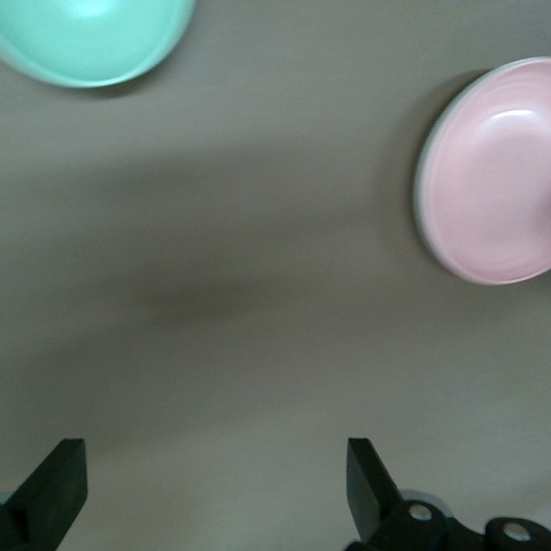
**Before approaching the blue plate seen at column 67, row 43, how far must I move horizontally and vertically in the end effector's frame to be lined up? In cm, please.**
Left 11.4 cm / up 21.3 cm

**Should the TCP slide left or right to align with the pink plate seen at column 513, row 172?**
Right

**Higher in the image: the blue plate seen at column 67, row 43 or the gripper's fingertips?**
The blue plate seen at column 67, row 43

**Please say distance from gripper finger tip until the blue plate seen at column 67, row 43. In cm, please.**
Roughly 29.0 cm

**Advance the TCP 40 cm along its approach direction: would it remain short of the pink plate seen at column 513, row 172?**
No

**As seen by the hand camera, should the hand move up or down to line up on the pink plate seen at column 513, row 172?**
Up

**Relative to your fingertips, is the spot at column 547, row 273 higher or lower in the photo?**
Higher

